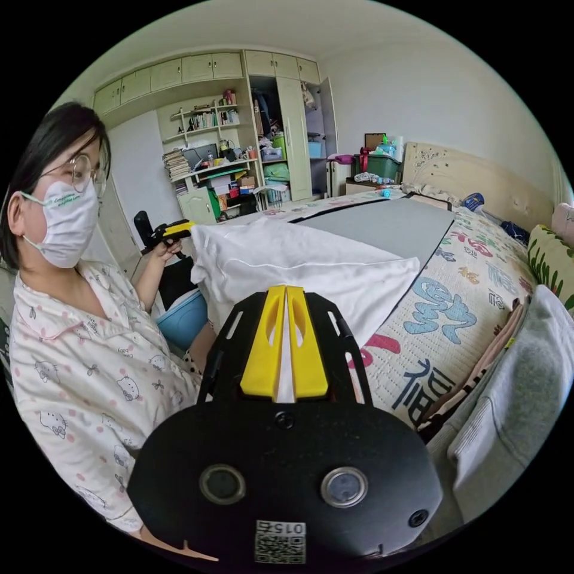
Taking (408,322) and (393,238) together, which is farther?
(393,238)

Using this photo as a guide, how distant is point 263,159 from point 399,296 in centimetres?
326.8

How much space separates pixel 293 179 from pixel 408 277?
132.28 inches

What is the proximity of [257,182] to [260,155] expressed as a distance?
530mm

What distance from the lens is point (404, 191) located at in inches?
62.89

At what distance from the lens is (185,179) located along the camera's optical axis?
206.4 cm

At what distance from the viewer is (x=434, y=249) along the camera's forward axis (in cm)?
47.3

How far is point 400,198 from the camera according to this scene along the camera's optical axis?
1.355m

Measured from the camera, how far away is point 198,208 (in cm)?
242.4

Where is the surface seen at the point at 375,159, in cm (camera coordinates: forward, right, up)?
(186.4, 134.4, 195.6)

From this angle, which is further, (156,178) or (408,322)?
(156,178)

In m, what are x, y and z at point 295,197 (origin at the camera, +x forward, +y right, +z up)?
(3.191, 0.181, 1.907)

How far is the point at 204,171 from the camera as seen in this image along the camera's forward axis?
2.200m

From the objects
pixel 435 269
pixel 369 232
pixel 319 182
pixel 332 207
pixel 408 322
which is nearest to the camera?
pixel 408 322

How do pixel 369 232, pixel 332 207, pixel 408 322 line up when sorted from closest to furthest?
pixel 408 322
pixel 369 232
pixel 332 207

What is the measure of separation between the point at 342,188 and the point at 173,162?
2896 millimetres

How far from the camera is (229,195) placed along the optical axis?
113.00 inches

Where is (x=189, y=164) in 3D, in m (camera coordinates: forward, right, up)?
(2.188, -1.709, 2.218)

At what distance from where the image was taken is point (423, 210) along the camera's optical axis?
0.923 meters

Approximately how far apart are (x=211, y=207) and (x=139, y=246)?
2036 millimetres

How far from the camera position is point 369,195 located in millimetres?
1388

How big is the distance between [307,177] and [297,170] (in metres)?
0.294

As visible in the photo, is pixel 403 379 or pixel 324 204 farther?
pixel 324 204
